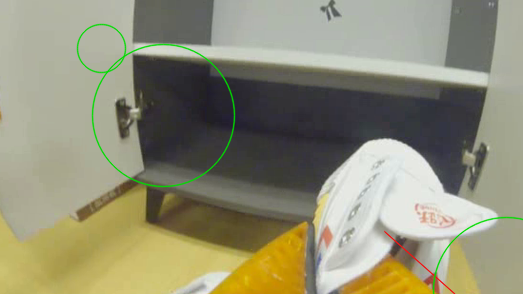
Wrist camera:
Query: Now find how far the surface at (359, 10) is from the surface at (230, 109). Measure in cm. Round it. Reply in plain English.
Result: The actual distance between the surface at (230, 109) and the surface at (359, 10) is close to 36 centimeters.
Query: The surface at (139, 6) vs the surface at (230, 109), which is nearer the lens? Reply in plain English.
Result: Between the surface at (139, 6) and the surface at (230, 109), the one more in the foreground is the surface at (139, 6).
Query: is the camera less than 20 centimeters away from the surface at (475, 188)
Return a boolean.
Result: False
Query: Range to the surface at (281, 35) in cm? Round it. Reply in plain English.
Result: From the look of it, the surface at (281, 35) is 58 centimeters from the camera.
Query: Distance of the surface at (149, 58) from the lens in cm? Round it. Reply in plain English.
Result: From the viewpoint of this photo, the surface at (149, 58) is 43 centimeters away.
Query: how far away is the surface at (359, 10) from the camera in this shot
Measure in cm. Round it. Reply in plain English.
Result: The surface at (359, 10) lies at roughly 51 centimeters from the camera.
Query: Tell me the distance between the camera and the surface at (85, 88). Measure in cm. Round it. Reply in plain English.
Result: Relative to the camera, the surface at (85, 88) sits at a depth of 33 centimeters.
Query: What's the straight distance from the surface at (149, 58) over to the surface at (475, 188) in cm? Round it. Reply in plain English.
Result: The surface at (475, 188) lies at a distance from the surface at (149, 58) of about 49 centimeters.
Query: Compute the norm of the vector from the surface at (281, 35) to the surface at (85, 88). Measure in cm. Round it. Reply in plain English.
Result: The straight-line distance between the surface at (281, 35) and the surface at (85, 88) is 40 centimeters.
